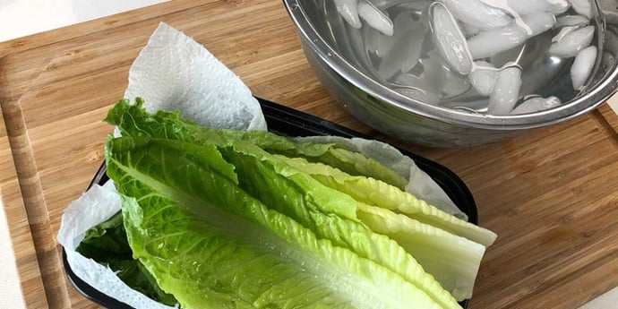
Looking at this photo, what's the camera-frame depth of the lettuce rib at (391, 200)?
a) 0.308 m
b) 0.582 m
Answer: b)
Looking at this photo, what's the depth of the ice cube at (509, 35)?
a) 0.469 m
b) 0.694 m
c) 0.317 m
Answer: b)
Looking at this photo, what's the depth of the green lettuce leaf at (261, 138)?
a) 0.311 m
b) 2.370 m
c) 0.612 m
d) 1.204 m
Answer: c)
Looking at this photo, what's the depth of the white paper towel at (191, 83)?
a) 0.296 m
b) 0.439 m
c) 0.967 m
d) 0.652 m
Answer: d)
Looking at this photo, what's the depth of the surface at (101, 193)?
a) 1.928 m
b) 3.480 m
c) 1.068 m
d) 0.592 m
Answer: d)
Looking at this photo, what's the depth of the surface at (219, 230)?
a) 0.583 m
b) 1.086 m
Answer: a)
